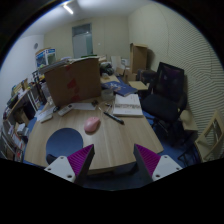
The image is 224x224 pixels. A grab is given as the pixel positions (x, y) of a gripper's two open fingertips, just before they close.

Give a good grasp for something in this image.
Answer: [[106, 118], [111, 112]]

